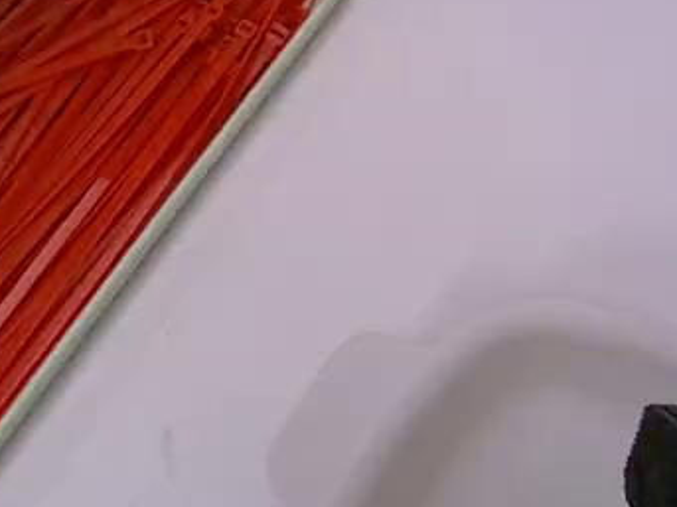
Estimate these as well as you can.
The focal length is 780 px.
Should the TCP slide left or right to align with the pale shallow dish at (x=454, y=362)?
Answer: right
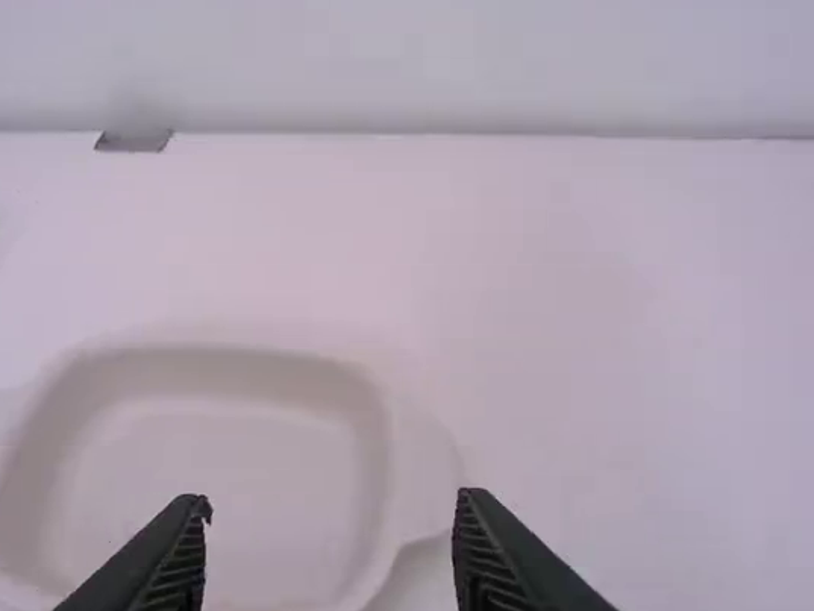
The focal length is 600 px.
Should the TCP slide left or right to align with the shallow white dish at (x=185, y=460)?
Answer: left
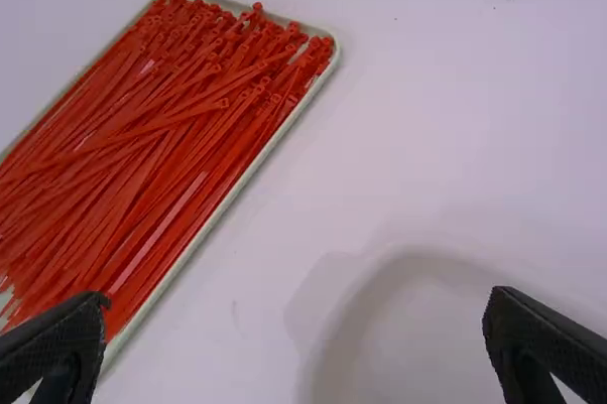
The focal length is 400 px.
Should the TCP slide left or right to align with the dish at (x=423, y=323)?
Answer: right
